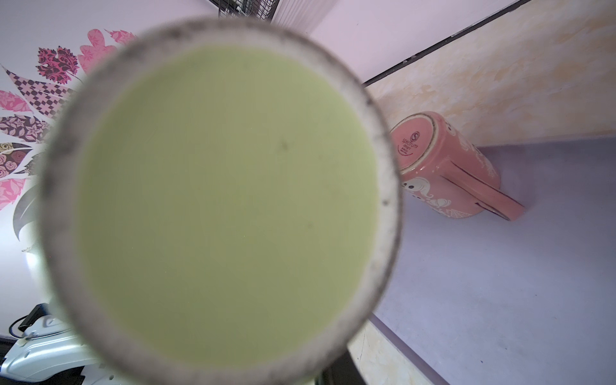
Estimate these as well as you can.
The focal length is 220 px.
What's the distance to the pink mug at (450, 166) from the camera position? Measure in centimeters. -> 22.4 cm
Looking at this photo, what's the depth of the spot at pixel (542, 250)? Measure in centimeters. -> 20.9 cm
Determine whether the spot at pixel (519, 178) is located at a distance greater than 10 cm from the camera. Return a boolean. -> true
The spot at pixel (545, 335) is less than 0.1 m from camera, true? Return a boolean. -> false
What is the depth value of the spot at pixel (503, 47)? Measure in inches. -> 13.2 in
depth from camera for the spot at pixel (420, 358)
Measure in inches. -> 10.2 in
